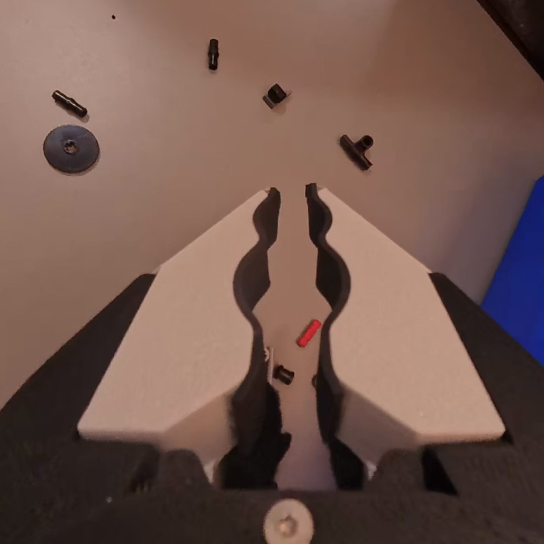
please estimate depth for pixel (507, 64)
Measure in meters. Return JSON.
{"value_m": 0.275}
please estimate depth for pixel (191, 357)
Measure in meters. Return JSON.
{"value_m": 0.077}
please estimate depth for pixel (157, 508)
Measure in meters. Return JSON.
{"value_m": 0.055}
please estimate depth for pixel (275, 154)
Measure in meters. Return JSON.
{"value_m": 0.231}
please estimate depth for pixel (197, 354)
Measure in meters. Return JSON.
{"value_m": 0.078}
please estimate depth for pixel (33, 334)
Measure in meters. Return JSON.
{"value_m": 0.197}
